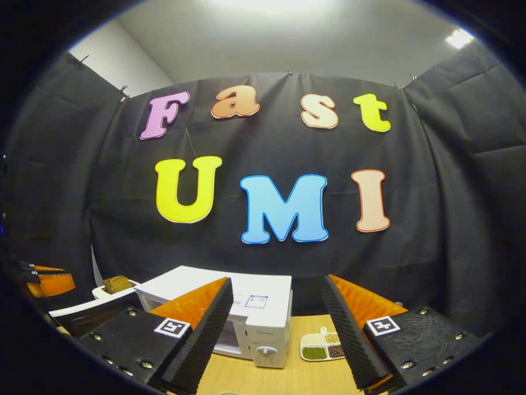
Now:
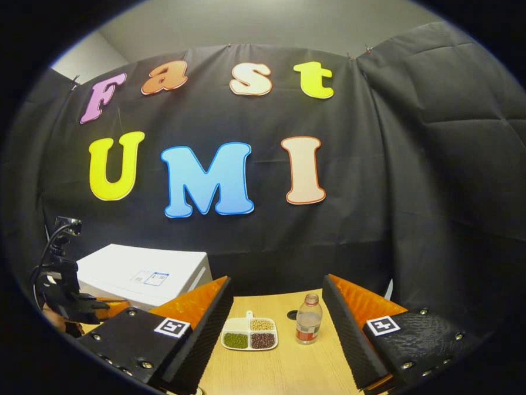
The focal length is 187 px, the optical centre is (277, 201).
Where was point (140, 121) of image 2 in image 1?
[214, 146]
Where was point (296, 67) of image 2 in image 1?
[355, 100]
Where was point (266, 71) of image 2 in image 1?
[331, 103]
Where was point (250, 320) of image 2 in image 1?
[325, 335]
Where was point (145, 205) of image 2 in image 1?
[219, 229]
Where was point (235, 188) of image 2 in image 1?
[312, 218]
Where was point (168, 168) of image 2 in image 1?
[248, 196]
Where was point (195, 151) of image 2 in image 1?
[275, 181]
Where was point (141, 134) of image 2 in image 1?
[218, 160]
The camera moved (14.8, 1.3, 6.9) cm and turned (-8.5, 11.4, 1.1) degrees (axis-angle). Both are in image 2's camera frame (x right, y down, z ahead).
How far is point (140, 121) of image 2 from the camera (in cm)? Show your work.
Match in image 1: (214, 146)
Lens distortion: too large to triangulate
Depth by eye ≈ 55.8 cm
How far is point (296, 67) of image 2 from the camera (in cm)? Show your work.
Match in image 1: (355, 100)
Lens distortion: too large to triangulate
Depth by eye ≈ 66.5 cm
